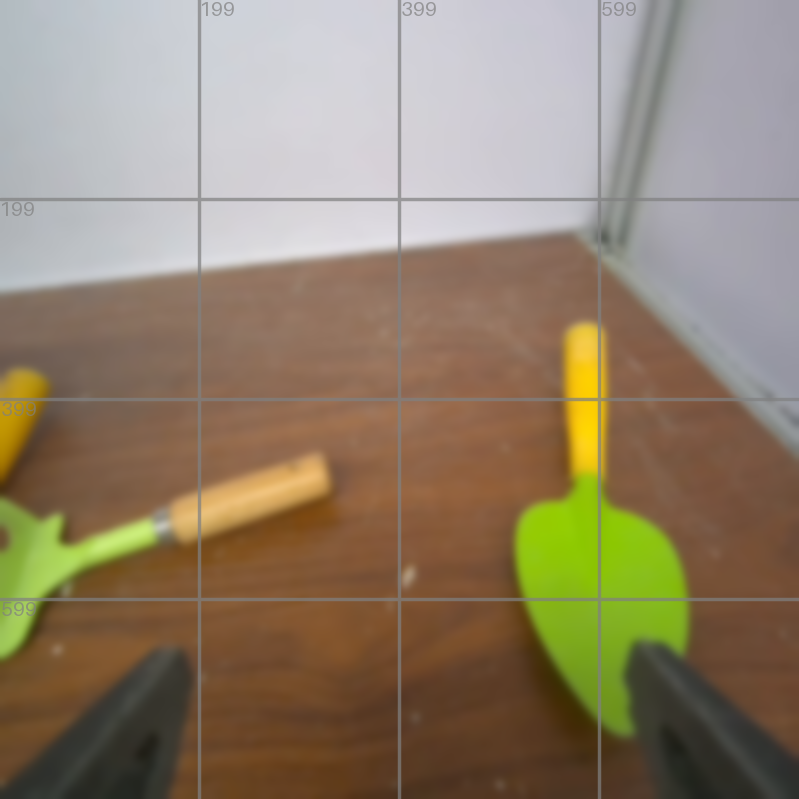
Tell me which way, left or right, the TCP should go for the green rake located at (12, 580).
left
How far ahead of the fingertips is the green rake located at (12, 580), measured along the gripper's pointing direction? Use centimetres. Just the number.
9
